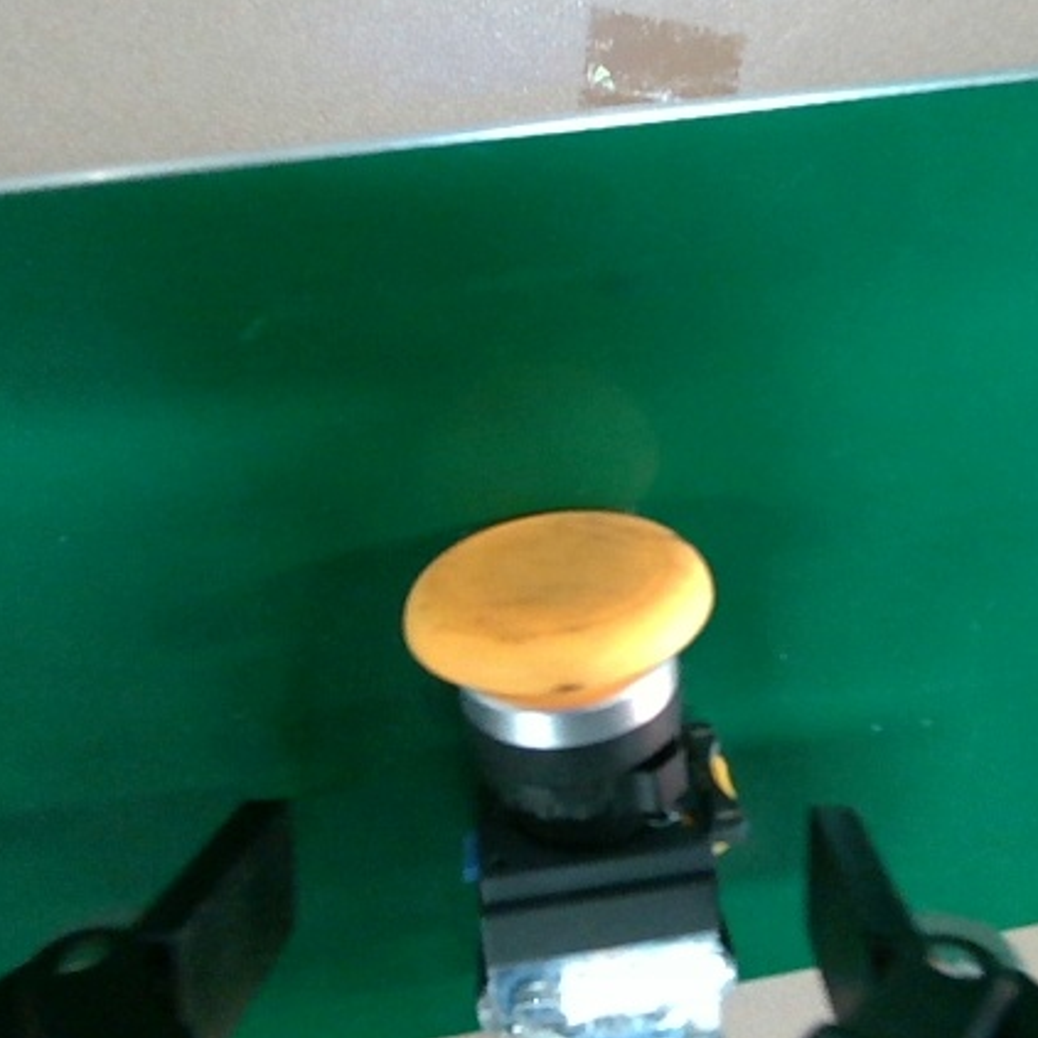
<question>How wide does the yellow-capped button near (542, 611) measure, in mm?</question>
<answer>about 26 mm</answer>
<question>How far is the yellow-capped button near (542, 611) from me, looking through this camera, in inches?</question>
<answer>about 4.9 in</answer>
